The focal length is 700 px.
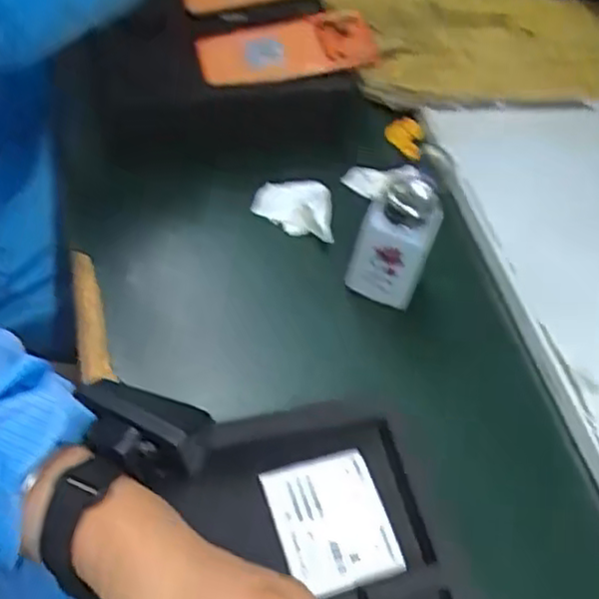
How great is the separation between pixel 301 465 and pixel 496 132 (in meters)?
0.419

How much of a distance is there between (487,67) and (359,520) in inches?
20.21

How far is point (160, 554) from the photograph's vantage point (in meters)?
0.307

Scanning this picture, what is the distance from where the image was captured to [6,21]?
1.619 ft

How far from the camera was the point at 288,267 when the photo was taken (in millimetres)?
601

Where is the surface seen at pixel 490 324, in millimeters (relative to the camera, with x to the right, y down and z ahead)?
(149, 20, 547)

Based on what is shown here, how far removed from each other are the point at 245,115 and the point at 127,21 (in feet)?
0.393

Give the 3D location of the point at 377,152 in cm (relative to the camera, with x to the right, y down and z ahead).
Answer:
(7.2, -13.6, 65.0)

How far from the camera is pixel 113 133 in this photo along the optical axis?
604 millimetres

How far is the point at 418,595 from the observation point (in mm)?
432

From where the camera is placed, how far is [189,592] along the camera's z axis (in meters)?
0.290

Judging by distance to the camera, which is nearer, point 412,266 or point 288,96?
point 412,266

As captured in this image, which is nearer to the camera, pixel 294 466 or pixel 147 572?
pixel 147 572

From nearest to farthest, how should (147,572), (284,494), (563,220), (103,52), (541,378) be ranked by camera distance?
(147,572)
(284,494)
(541,378)
(103,52)
(563,220)

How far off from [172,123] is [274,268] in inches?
5.89

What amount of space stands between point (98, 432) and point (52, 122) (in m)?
0.456

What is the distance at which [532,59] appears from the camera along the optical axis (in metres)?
0.727

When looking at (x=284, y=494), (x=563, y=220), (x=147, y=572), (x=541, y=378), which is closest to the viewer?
(x=147, y=572)

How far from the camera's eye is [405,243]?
1.678 feet

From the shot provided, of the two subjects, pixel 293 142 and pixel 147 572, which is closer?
pixel 147 572

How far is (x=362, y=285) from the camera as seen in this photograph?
0.574 m

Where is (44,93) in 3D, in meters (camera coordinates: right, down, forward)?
(-0.250, -0.202, 0.694)

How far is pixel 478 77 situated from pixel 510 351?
1.164ft
